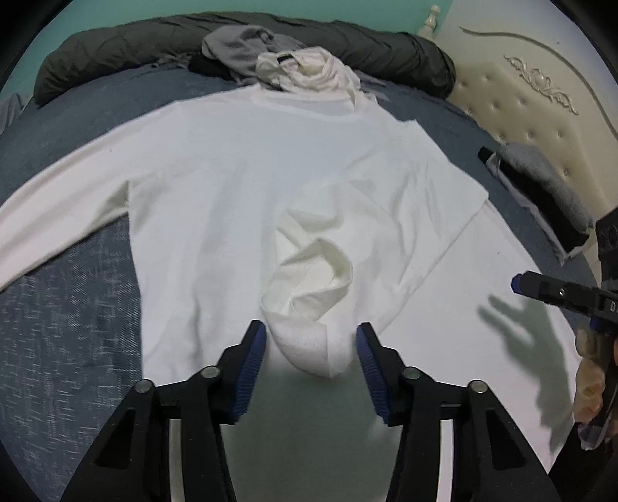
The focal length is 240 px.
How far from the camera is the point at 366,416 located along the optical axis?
0.12 m

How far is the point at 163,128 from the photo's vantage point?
218 millimetres

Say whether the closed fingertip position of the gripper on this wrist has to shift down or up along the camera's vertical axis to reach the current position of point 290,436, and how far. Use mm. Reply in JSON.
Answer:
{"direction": "down", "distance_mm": 60}

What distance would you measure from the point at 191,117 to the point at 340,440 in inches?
14.31

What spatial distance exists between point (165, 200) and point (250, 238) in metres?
0.08

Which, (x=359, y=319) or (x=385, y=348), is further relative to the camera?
(x=359, y=319)

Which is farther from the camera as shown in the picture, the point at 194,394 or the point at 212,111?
the point at 212,111

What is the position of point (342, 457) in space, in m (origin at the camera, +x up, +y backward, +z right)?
(-0.111, -0.105, 0.018)

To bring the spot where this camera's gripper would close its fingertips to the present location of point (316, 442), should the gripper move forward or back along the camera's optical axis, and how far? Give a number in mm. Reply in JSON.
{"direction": "back", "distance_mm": 22}

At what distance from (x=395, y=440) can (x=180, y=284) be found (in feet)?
0.56

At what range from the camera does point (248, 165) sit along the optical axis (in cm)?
21.1

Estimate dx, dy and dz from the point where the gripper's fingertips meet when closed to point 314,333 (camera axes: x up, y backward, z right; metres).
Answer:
(-0.006, -0.008, 0.003)

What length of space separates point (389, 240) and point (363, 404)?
13.7 centimetres

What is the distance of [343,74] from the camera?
402 mm

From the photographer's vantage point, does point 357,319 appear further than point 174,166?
No

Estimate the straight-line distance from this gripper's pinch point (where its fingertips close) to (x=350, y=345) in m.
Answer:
0.03

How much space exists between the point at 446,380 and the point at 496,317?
0.11 meters

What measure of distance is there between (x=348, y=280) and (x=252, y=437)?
0.380 feet

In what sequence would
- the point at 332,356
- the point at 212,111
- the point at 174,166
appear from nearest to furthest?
the point at 332,356 < the point at 174,166 < the point at 212,111

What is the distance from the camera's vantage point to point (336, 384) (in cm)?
13.1

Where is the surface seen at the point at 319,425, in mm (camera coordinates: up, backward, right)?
(-91, -114, 5)

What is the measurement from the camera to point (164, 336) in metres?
0.12

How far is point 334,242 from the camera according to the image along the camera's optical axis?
0.18 m

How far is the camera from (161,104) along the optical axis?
270mm

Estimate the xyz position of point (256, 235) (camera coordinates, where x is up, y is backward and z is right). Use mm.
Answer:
(22, -170, -39)

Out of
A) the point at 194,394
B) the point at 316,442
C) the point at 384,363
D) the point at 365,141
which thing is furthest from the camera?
the point at 365,141

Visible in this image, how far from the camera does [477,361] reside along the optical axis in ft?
0.52
